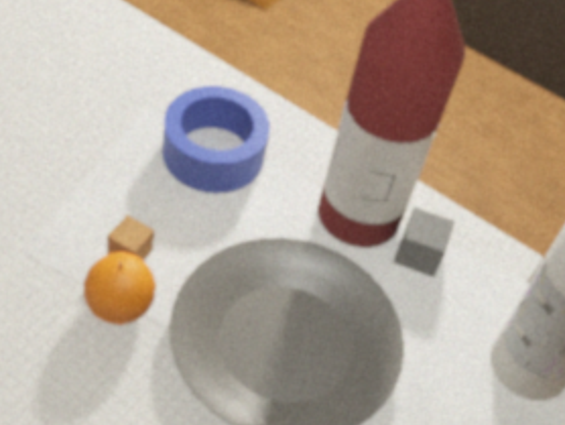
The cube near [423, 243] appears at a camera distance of 92.3 centimeters.
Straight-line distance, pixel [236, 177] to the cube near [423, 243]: 19.9 centimeters.
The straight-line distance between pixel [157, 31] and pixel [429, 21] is 45.1 centimeters.
